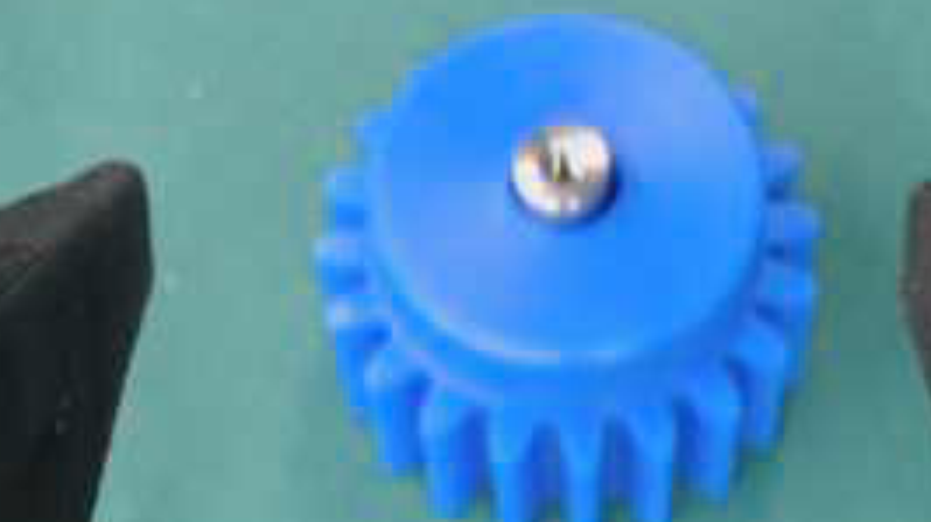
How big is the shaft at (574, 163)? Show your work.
Physical size ≈ 1.2 cm
Opposite edges: (530, 208), (599, 139)
Size in pixels = √((599 - 530)² + (208 - 139)²) = 98 px
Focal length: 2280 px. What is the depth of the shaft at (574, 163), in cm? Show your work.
Distance = focal length × physical size / size in pixels = 2280 × 1.2 / 98 = 27.9 cm
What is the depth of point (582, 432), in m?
0.28
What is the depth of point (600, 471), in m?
0.28
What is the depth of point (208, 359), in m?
0.32
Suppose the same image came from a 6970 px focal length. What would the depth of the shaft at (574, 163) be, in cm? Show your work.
Distance = focal length × physical size / size in pixels = 6970 × 1.2 / 98 = 85.3 cm
